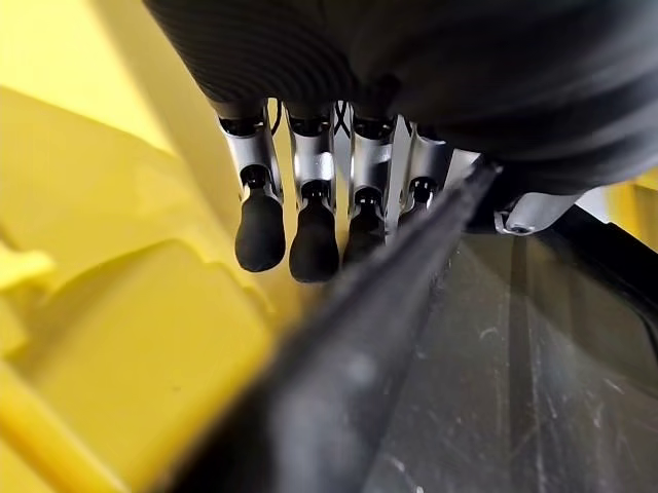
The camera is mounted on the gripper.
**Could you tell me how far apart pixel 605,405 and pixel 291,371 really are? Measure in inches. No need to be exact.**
7 inches

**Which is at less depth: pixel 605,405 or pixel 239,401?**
Pixel 239,401.

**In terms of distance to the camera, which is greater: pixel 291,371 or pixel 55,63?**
Pixel 55,63, by depth.

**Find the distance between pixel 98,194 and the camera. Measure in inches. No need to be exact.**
7 inches from the camera.

